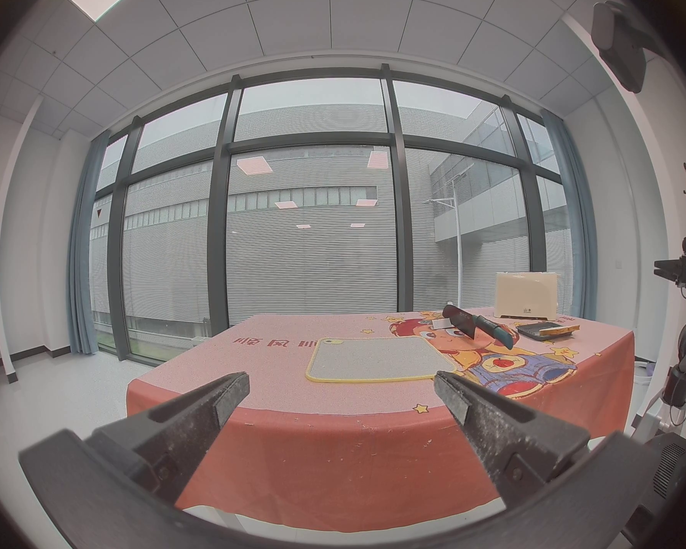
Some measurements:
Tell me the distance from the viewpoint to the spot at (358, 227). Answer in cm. 149.1 centimeters
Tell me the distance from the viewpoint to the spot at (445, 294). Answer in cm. 149.9 centimeters
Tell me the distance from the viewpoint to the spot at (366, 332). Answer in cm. 53.0 centimeters
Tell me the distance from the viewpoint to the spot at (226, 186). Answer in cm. 144.6 centimeters
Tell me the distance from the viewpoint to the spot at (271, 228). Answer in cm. 148.0 centimeters
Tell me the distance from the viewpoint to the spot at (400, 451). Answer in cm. 18.0 centimeters
